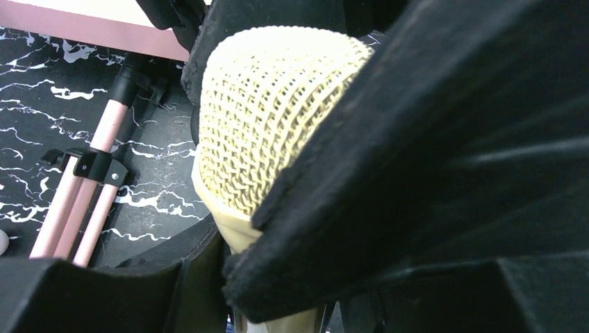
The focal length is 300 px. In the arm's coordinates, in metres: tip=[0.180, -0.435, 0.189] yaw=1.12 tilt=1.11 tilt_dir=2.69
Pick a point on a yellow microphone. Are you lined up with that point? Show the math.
Yellow microphone: at (280, 72)
Where the gripper would land if lowered vertically: (284, 204)
Error right in the image: about 0.002 m
Error up in the image: about 0.015 m
Image right, in the arm's axes = (cos(yaw), sin(yaw)) = (cos(1.12), sin(1.12)) = (0.436, 0.900)
Image up, in the arm's axes = (-sin(yaw), cos(yaw)) = (-0.900, 0.436)
Move = error right * image right + error up * image up = 0.002 * (0.436, 0.900) + 0.015 * (-0.900, 0.436) = (-0.013, 0.008) m
New position = tip + move = (0.180, -0.435) + (-0.013, 0.008) = (0.167, -0.427) m
Length of the move = sqrt((-0.013)^2 + 0.008^2) = 0.015 m
Lined up (within 0.02 m)? 0.015 < 0.02, so yes
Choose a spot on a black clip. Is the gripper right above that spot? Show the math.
Black clip: at (98, 168)
Where the gripper would land if lowered vertically: (284, 204)
Error right in the image: about -0.186 m
Error up in the image: about 0.051 m
Image right, in the arm's axes = (cos(yaw), sin(yaw)) = (cos(1.12), sin(1.12)) = (0.436, 0.900)
Image up, in the arm's axes = (-sin(yaw), cos(yaw)) = (-0.900, 0.436)
Move = error right * image right + error up * image up = -0.186 * (0.436, 0.900) + 0.051 * (-0.900, 0.436) = (-0.127, -0.145) m
New position = tip + move = (0.180, -0.435) + (-0.127, -0.145) = (0.053, -0.580) m
Length of the move = sqrt((-0.127)^2 + (-0.145)^2) = 0.193 m
Lined up (within 0.02 m)? 0.193 >= 0.02, so no
